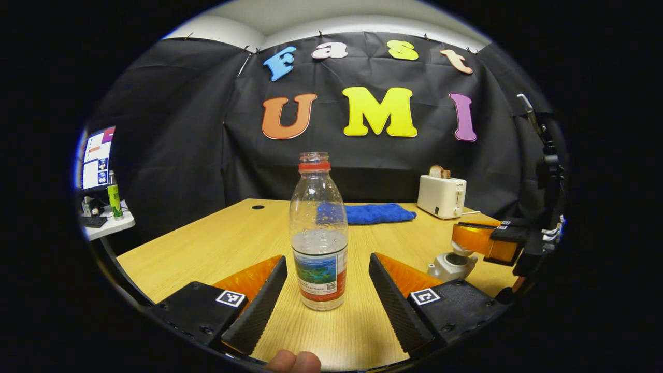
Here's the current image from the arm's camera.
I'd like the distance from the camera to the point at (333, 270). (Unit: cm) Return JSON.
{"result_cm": 14.3}
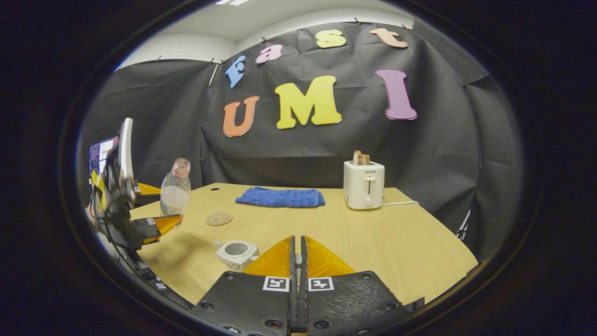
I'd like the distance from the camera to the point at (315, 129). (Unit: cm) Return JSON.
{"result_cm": 75.1}
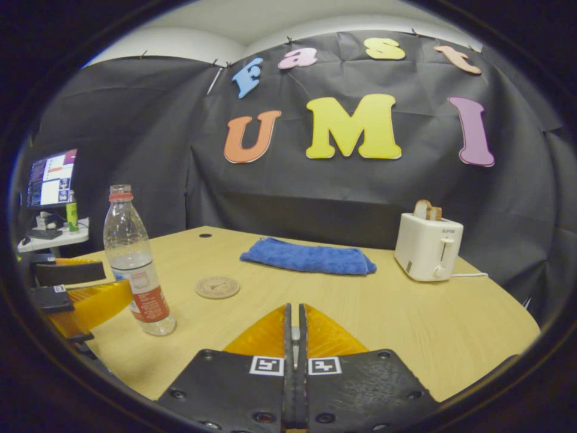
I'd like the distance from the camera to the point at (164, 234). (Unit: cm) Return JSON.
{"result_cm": 120.2}
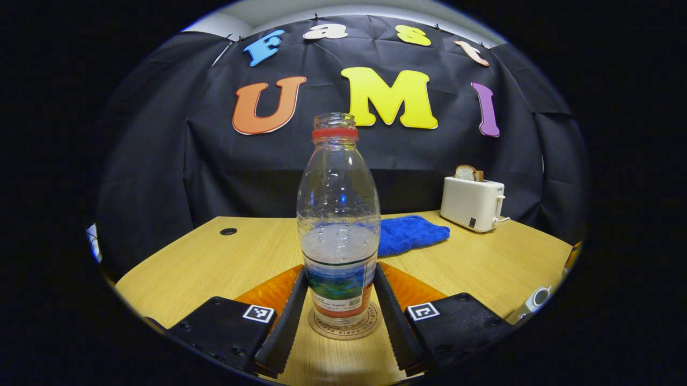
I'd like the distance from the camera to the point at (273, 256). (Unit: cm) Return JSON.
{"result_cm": 28.7}
